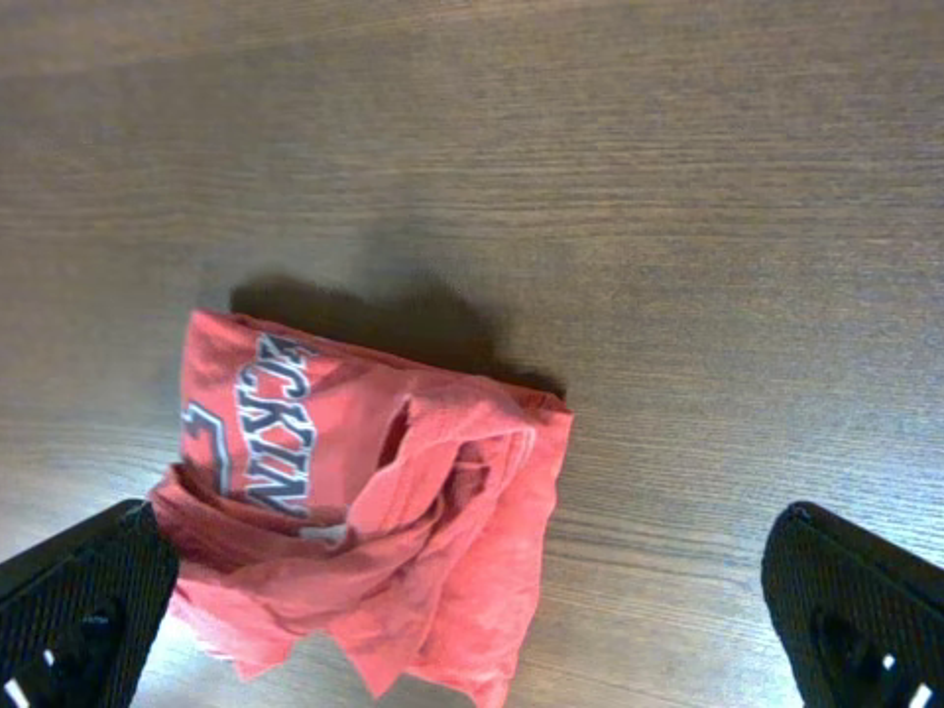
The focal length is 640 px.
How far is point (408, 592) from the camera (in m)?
0.30
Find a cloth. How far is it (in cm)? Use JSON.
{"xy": [382, 514], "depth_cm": 26.9}
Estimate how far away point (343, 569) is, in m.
0.28
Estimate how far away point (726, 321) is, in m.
0.29
